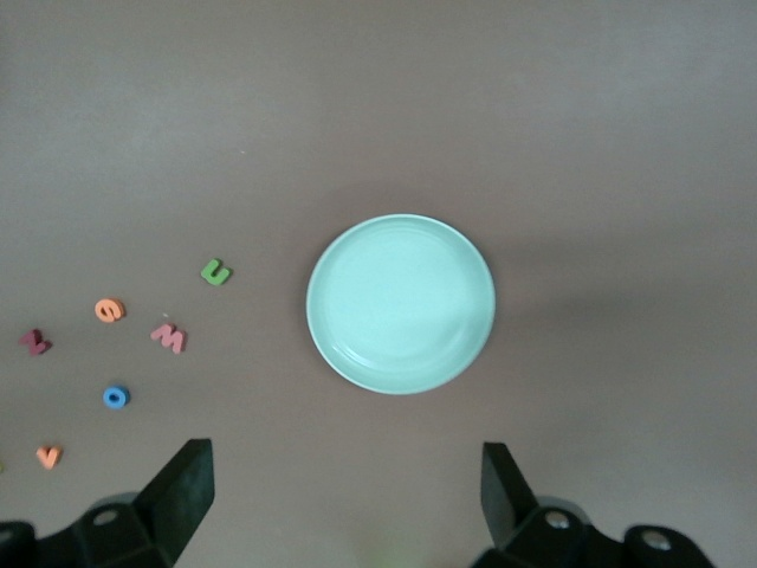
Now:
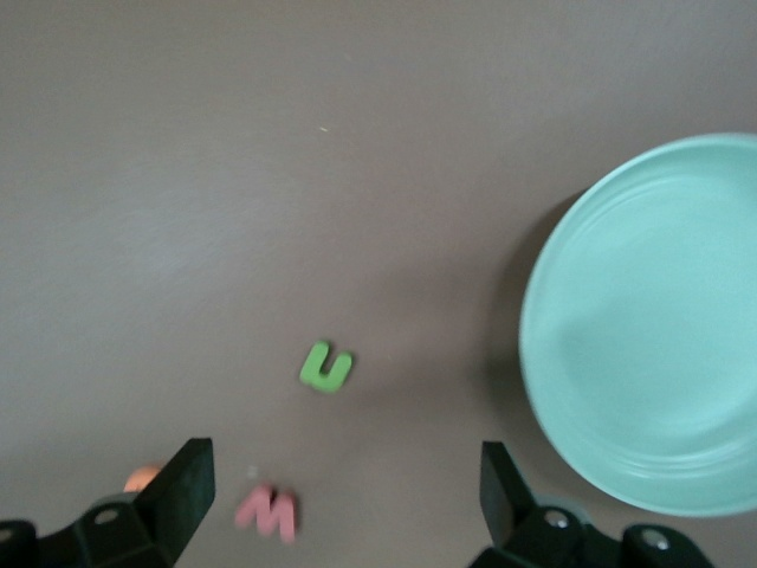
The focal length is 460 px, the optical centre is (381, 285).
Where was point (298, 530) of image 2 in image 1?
[183, 349]
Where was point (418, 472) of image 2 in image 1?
[250, 337]
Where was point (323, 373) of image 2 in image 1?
[213, 275]
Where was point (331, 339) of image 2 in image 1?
[221, 259]
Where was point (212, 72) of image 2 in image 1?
[190, 104]
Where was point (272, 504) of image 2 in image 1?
[172, 333]
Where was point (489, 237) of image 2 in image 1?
[314, 231]
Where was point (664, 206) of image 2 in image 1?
[403, 241]
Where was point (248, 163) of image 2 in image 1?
[199, 157]
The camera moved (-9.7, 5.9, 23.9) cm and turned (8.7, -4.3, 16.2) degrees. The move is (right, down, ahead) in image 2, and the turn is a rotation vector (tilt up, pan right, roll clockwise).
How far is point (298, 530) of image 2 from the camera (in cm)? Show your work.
In image 1: (183, 349)
Lens distortion: small
Without the rotation = (183, 349) rotated by (-8.7, 4.3, -16.2) degrees = (251, 468)
Disparity in y = 468 - 530 = -62 px
Pixels from centre = 468 - 285 = 183 px
Depth = (focal length · move down - pixels from centre · move ahead) / disparity = (460 · 5.9 - 183 · 23.9) / (-62) = (2714 - 4373.7) / (-62) = -1659.7 / (-62) = 26.8 cm
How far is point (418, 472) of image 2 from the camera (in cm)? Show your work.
In image 1: (250, 337)
Lens distortion: small
Without the rotation = (250, 337) rotated by (-8.7, 4.3, -16.2) degrees = (312, 438)
Disparity in x = 312 - 418 = -106 px
Pixels from centre = 312 - 381 = -69 px
Depth = (focal length · move right - pixels from centre · move ahead) / disparity = (460 · (-9.7) - (-69) · 23.9) / (-106) = (-4462 - (-1649.1)) / (-106) = -2812.9 / (-106) = 26.5 cm
